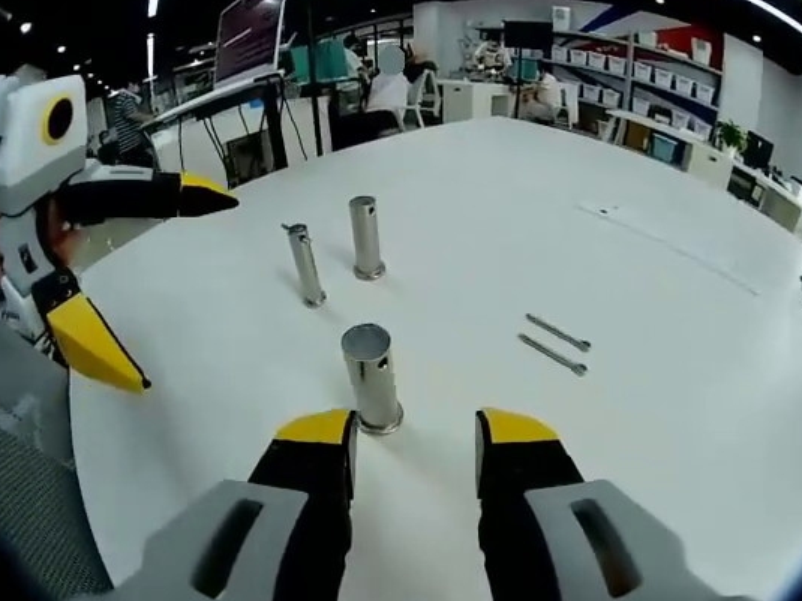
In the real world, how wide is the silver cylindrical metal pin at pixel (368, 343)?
About 1.7 centimetres across.

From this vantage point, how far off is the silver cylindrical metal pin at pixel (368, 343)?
Close to 11.8 centimetres.

